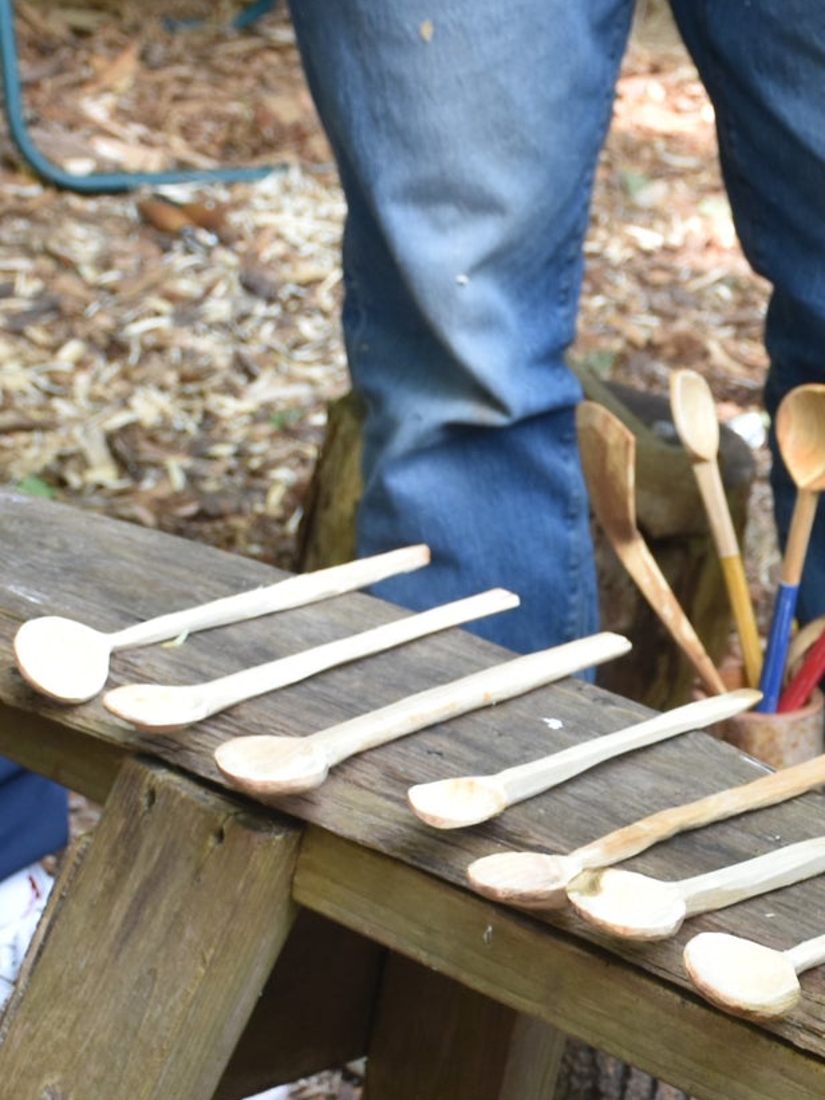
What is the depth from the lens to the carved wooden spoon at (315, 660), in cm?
284.9
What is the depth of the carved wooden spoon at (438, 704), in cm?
280.3
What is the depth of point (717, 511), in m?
3.31
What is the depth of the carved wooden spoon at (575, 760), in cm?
276.7
